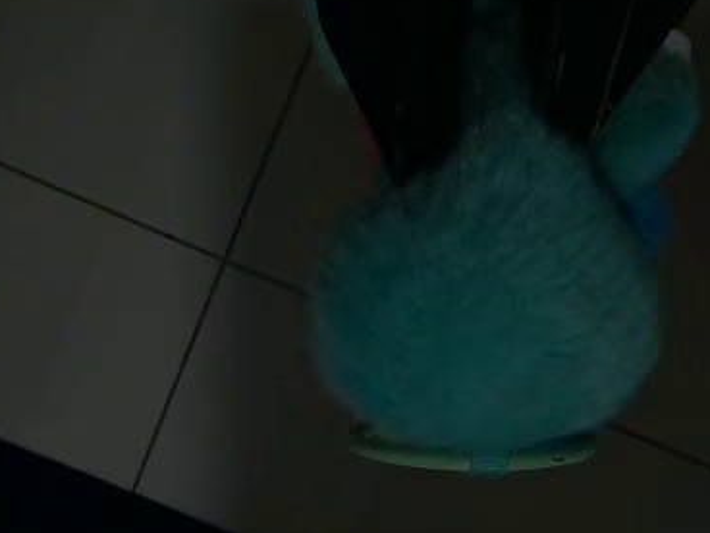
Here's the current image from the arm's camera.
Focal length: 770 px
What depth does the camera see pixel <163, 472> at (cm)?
~75.6 centimeters.
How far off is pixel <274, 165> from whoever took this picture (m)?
~0.699 meters.
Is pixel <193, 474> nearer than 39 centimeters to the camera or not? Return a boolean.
False
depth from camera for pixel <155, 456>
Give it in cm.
~75.5 centimeters.
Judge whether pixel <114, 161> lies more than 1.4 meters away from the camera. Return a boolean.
False
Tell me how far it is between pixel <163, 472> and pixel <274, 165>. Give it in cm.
~32.0 centimeters.
